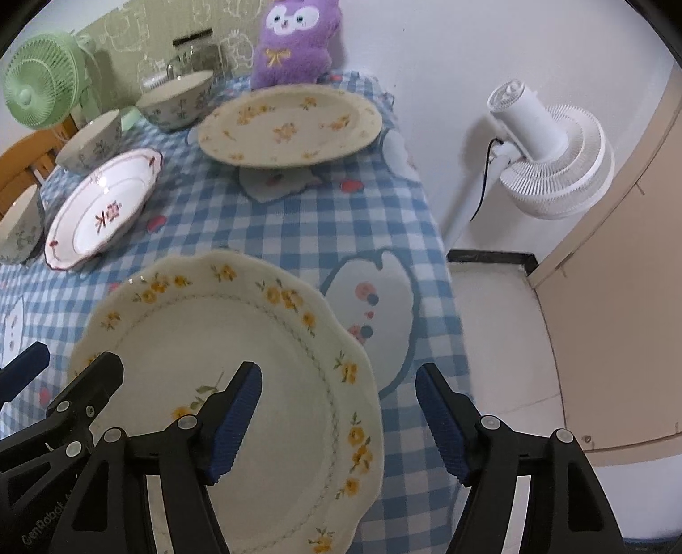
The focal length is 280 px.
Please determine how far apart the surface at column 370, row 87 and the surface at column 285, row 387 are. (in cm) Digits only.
46.9
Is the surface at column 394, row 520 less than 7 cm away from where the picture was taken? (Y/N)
N
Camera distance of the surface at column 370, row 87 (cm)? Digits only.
39.2
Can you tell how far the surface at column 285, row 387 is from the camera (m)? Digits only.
0.148
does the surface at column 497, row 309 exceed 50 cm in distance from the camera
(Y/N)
Y
